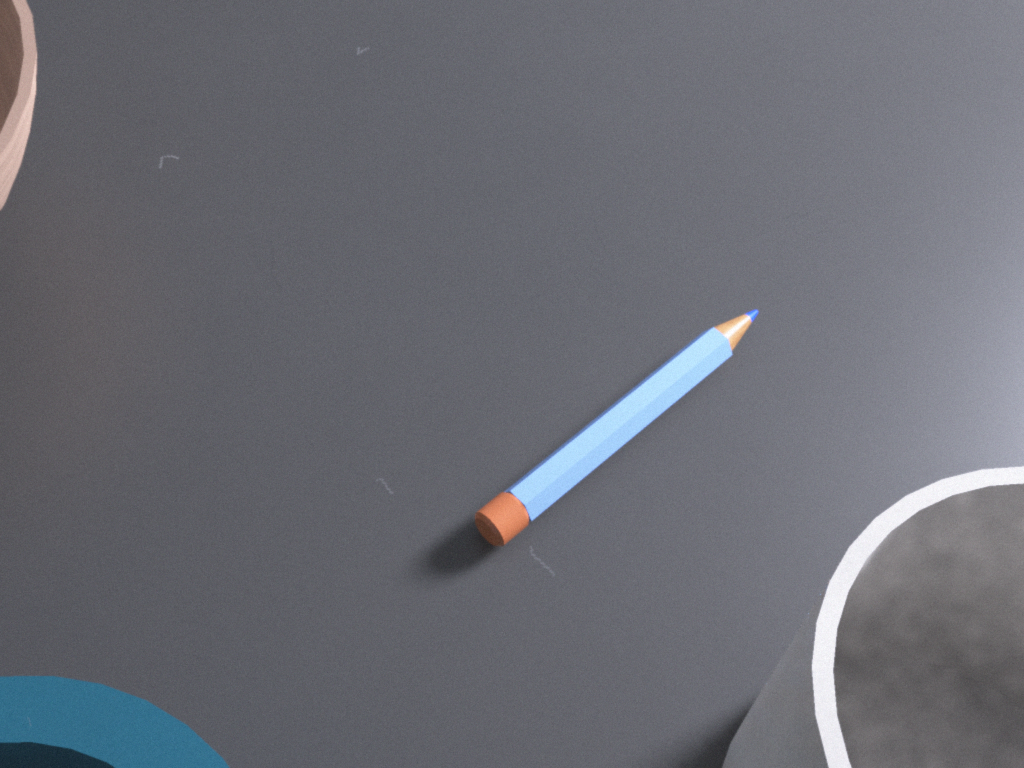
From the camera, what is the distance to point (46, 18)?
14.26 inches

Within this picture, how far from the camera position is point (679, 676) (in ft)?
0.796

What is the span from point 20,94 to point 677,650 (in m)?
0.198

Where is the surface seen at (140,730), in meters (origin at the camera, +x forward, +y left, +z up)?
(0.185, 0.062, -0.057)

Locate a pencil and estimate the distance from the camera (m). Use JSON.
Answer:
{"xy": [607, 432], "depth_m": 0.267}

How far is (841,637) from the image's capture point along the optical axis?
8.77 inches

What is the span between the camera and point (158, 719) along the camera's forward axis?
0.186 m

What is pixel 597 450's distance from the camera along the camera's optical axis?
0.265 metres

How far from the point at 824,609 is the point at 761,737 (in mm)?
36

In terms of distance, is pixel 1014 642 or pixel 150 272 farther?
pixel 150 272

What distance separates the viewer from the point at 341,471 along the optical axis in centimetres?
26.9

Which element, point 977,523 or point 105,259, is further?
point 105,259

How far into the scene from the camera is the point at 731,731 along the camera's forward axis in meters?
0.236

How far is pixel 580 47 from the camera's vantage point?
1.183ft

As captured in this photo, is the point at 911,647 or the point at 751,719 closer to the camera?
the point at 751,719

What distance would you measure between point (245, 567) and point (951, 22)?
0.288 m

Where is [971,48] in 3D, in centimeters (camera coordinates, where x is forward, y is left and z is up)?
(36.5, -15.0, 11.0)

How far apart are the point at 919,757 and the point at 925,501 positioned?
3.19 inches
